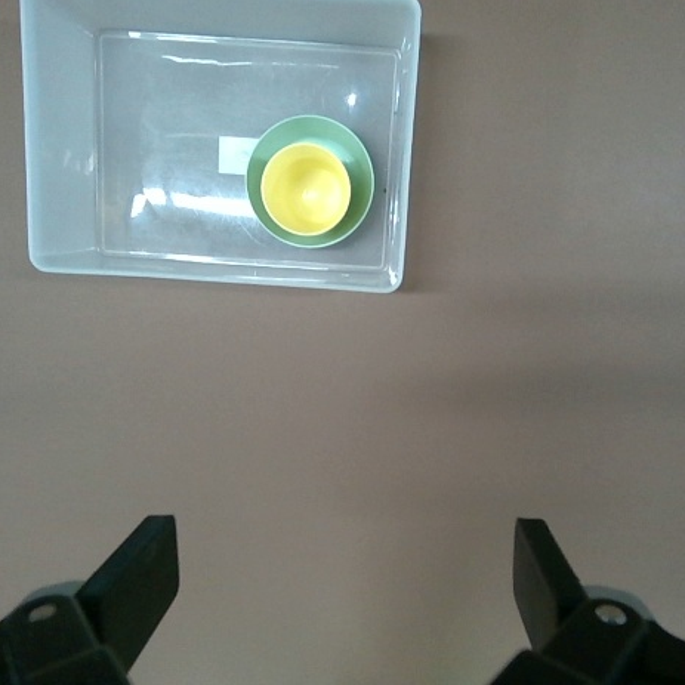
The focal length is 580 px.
From the fingertips, how would one move along the gripper's axes to arrive at the small yellow plastic cup at (306, 182)?
Answer: 5.7 cm left; 16.8 cm up; 36.4 cm forward
